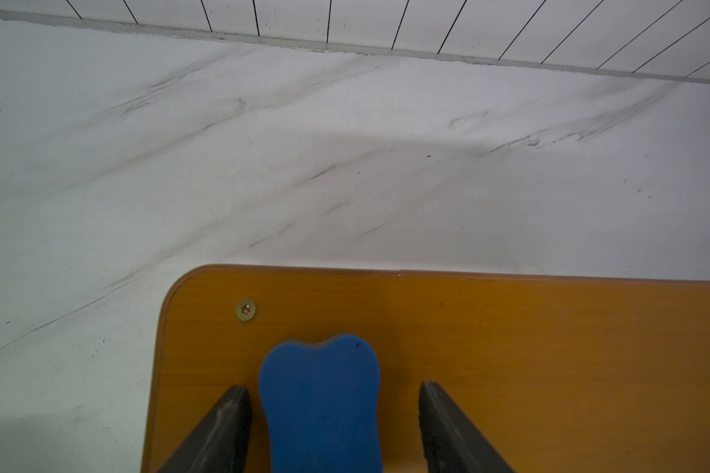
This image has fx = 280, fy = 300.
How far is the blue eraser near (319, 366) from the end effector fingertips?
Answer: 1.8 cm away.
